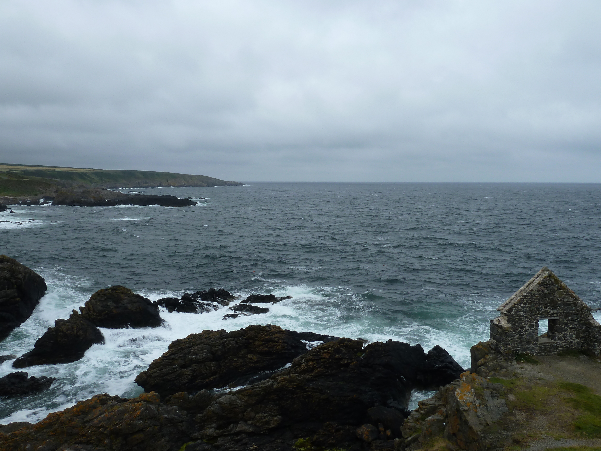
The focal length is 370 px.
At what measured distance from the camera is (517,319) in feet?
51.9

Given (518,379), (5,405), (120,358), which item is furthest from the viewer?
(120,358)

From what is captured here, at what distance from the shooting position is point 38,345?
75.6 ft

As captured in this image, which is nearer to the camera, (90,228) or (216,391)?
(216,391)

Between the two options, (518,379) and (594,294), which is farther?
(594,294)

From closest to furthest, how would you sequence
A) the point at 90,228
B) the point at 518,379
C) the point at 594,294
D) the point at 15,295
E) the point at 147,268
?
the point at 518,379, the point at 15,295, the point at 594,294, the point at 147,268, the point at 90,228

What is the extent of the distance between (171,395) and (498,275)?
36.2 metres

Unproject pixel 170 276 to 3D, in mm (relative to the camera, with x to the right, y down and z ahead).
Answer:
(-14458, 5674, 41093)

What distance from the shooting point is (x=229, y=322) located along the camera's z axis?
28.0 meters

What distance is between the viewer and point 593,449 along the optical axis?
10836 millimetres

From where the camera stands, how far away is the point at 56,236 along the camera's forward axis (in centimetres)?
6165

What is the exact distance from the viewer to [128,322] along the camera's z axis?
2686 cm

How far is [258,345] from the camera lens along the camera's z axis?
21.8 m

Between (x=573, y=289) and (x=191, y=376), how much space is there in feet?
118

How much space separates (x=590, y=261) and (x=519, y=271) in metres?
12.7

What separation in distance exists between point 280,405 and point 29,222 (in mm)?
80509

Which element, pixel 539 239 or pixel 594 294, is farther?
pixel 539 239

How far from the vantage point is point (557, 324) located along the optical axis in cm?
1599

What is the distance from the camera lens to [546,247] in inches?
2169

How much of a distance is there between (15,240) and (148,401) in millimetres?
54055

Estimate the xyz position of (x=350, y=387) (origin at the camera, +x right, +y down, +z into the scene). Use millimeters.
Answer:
(2460, 8046, 18408)

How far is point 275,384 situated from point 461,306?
2061cm

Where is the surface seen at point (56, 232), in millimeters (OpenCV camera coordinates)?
(-43472, 1209, 65565)
